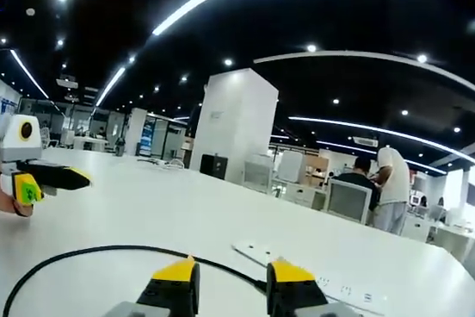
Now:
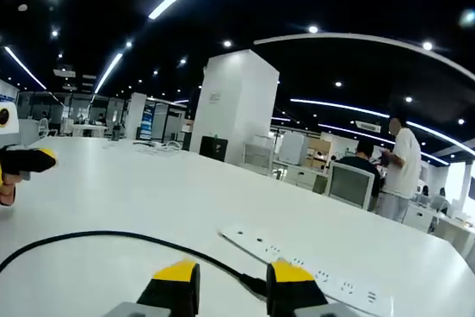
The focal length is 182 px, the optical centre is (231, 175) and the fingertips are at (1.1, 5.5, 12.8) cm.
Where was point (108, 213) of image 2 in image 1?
[123, 228]
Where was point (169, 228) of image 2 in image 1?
[180, 241]
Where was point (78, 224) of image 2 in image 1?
[95, 238]
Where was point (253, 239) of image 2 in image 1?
[262, 253]
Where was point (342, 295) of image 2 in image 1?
[342, 296]
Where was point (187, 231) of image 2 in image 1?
[196, 243]
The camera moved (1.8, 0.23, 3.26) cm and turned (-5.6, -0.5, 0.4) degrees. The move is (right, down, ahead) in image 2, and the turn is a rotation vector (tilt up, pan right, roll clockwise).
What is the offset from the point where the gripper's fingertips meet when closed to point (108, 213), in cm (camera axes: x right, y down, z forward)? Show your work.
Match in image 1: (123, 228)
Lens distortion: too large to triangulate
Depth ≈ 24.6 cm
Right of the camera ≈ -20.3 cm
Down from the camera ≈ 6.3 cm
Offset = (right, down, depth) - fingertips = (-20.3, 6.3, 24.6) - (1.1, 5.5, 12.8) = (-21.4, 0.8, 11.8) cm
Is that point where the fingertips would close? no
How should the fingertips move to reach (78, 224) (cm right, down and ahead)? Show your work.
Match in image 1: (95, 238)
Lens distortion: too large to triangulate
Depth ≈ 18.6 cm
Right of the camera ≈ -22.1 cm
Down from the camera ≈ 7.1 cm
Offset = (right, down, depth) - fingertips = (-22.1, 7.1, 18.6) - (1.1, 5.5, 12.8) = (-23.2, 1.6, 5.8) cm
Is that point where the fingertips would close? no
